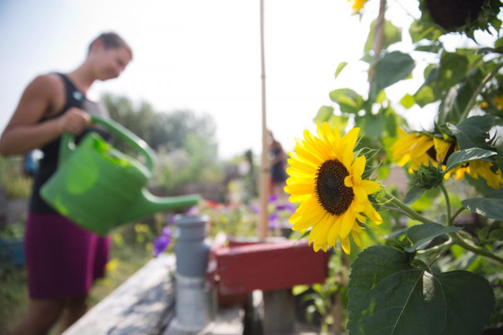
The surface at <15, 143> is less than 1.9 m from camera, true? Yes
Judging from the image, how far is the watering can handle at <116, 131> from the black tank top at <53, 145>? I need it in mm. The distance is about 289 mm.
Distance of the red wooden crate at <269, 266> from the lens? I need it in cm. 112.5 cm from the camera.
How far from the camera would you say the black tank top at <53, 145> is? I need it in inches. The black tank top at <53, 145> sits about 63.8 in away.
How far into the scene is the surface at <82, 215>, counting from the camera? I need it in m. 1.381 m from the camera.
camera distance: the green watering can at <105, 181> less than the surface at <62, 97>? Yes
